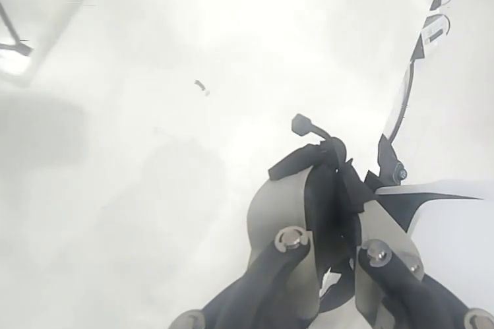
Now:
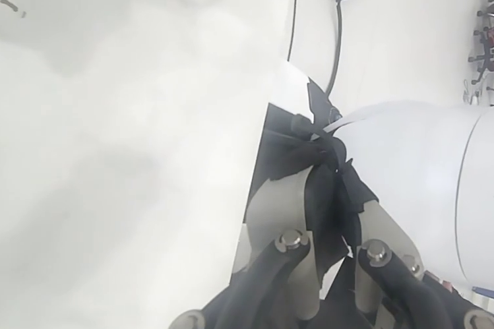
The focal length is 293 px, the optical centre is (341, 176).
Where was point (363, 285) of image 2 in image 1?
on the gripper
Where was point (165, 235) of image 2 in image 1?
hidden
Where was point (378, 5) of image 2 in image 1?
[448, 66]
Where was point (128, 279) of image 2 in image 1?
out of view
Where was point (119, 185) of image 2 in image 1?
[239, 246]
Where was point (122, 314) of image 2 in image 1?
out of view
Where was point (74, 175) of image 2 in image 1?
[209, 235]
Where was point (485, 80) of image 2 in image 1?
out of view
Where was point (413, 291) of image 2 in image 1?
on the gripper
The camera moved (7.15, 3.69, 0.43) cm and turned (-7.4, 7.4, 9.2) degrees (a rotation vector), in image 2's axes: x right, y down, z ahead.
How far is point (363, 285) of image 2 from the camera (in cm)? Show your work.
Same point in image 1: it moves with the camera, so can't triangulate
Estimated depth ≈ 9.4 cm
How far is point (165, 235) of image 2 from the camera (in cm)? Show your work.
Same point in image 1: hidden, so can't triangulate
Estimated depth ≈ 27.9 cm
